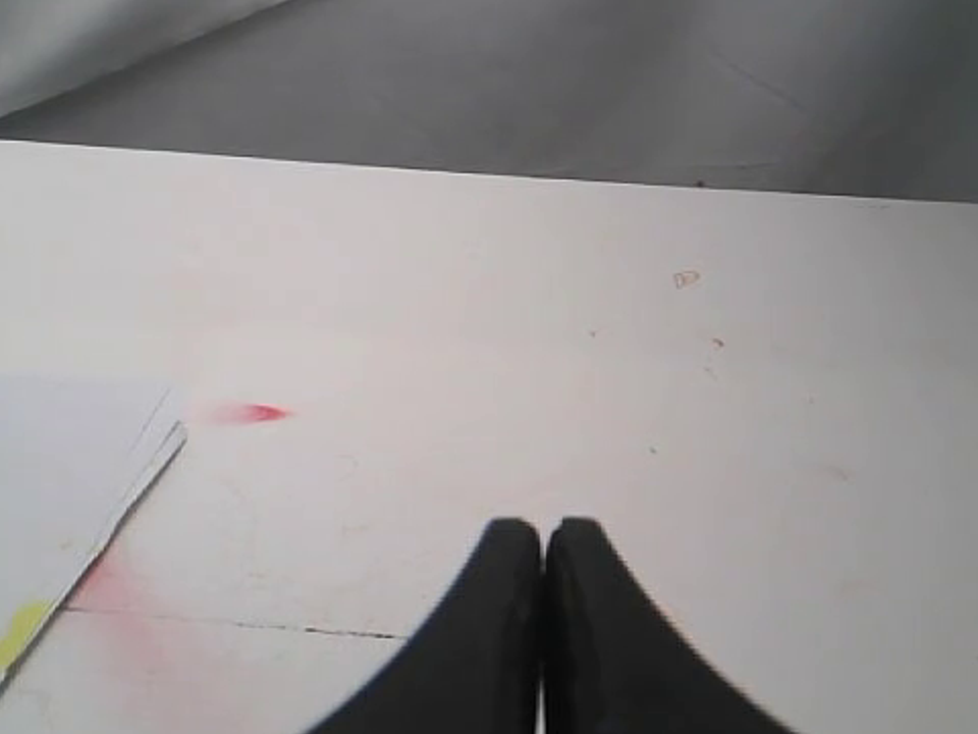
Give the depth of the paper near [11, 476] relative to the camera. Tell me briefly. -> Close to 15.5 in.
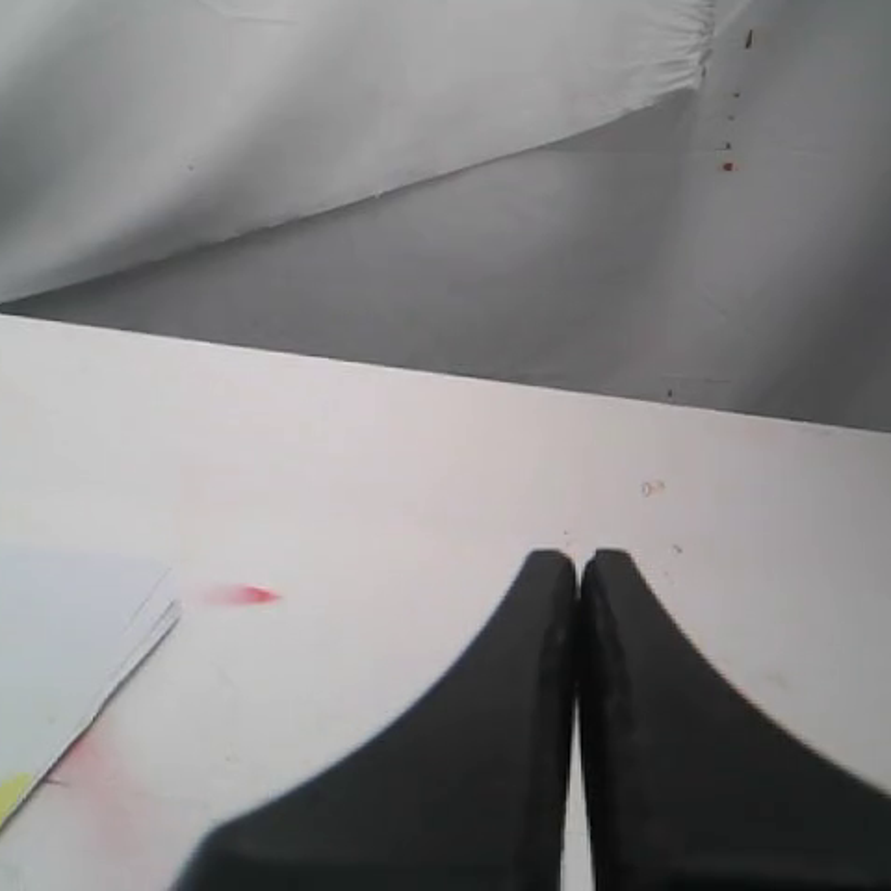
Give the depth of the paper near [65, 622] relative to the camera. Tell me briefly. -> Close to 15.6 in.
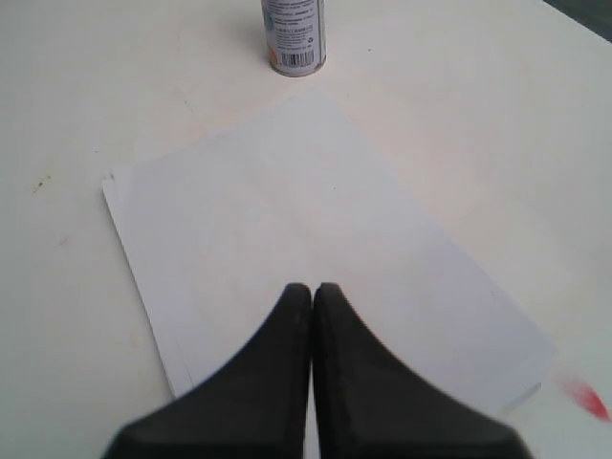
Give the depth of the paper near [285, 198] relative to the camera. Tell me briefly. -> Close to 15.3 in.
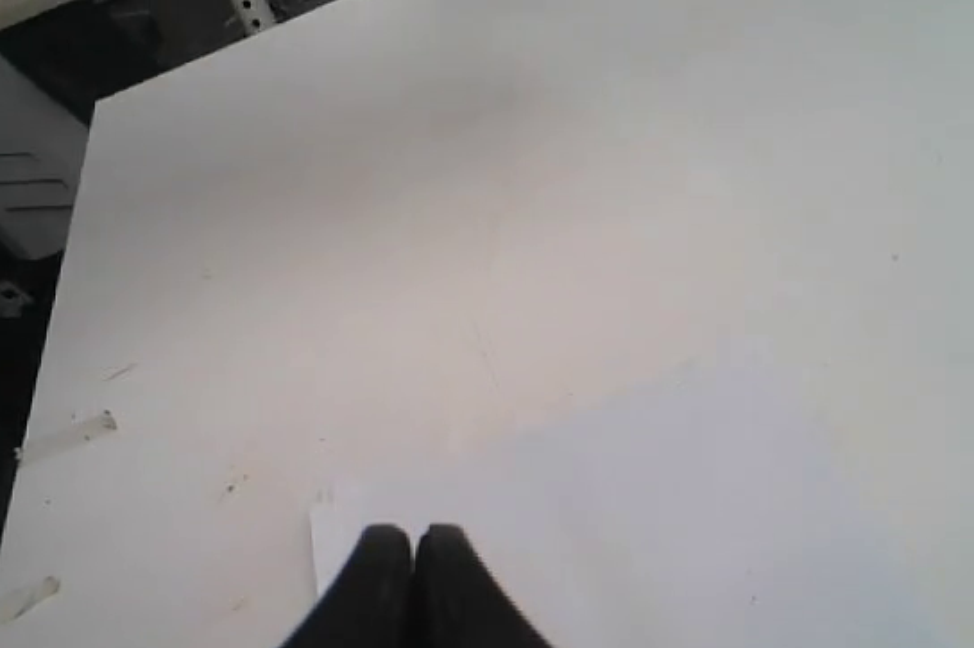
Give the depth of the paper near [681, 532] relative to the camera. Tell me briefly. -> Close to 13.8 in.
